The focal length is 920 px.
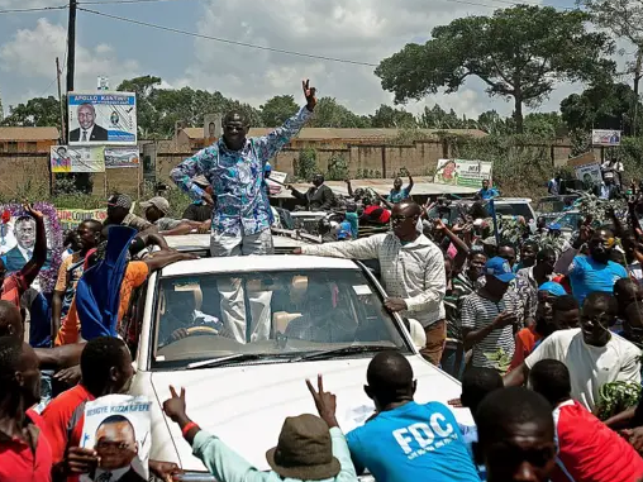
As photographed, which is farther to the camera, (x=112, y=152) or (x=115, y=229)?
(x=112, y=152)

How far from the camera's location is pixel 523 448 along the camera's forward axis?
2427 millimetres

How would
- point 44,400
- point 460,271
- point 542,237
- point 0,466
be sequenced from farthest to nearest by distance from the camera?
point 542,237
point 460,271
point 44,400
point 0,466

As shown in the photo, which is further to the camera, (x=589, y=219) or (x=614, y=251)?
(x=589, y=219)

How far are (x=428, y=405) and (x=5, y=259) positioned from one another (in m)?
6.76

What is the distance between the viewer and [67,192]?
27.5 meters

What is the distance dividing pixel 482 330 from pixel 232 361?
205 centimetres

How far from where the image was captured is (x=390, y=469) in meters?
3.40

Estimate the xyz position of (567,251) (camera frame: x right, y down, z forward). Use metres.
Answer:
(2.45, 0.10, 9.19)

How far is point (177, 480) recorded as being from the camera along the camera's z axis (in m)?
3.79

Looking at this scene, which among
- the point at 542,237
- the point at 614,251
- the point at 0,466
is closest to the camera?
the point at 0,466

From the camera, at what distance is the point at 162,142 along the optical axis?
3415cm

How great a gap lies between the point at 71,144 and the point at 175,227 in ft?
62.8

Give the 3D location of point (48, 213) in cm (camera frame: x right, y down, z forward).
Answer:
(-291, -30, 978)

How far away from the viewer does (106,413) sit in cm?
331

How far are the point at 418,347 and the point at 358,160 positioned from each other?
29.8 m

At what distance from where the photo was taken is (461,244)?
28.5 feet

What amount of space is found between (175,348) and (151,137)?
40.8m

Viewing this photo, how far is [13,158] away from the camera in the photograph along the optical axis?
28.0 metres

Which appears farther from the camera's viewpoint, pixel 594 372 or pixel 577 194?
pixel 577 194

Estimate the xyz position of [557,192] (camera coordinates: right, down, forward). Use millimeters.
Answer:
(6640, -1354, 25965)

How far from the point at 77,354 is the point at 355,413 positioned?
4.51ft

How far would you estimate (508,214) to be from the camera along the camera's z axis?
17.5 meters
